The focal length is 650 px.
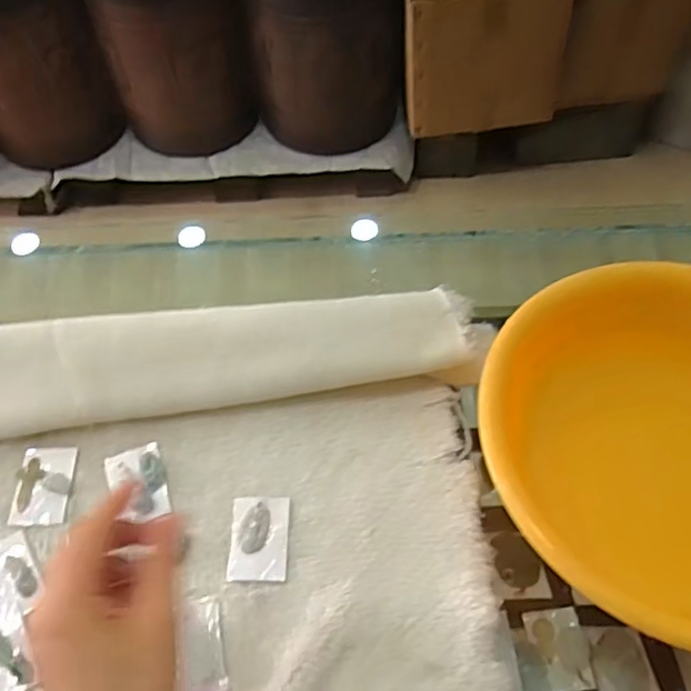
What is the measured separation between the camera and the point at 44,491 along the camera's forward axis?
1.710 ft

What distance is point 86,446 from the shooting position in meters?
0.541

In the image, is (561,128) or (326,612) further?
(561,128)

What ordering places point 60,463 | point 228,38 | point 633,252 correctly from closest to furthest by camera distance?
point 60,463 < point 633,252 < point 228,38

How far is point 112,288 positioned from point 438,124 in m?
1.121

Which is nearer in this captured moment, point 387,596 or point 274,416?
point 387,596

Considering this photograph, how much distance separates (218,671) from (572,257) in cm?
60.9

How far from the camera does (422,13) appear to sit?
57.20 inches

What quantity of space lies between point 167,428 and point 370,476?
6.95 inches

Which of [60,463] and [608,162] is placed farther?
[608,162]

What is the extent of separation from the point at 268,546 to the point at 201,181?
1.551m

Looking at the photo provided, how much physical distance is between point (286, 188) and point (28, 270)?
3.806 feet

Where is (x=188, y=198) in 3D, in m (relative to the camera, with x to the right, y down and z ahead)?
(-0.472, -0.442, 1.959)

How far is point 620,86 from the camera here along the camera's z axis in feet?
5.740

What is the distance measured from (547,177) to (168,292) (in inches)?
57.07

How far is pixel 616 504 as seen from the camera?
48.4 cm

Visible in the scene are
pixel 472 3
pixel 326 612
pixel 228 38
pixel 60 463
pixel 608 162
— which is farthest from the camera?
pixel 608 162

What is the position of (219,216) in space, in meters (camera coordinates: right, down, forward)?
(-0.375, -0.385, 1.939)

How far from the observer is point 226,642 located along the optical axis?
0.456m

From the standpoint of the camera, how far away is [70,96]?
1.703 m

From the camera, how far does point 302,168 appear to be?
179.4 centimetres

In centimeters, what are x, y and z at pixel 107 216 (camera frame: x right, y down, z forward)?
(-71.9, -39.1, 196.8)

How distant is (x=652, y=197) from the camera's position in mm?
1957
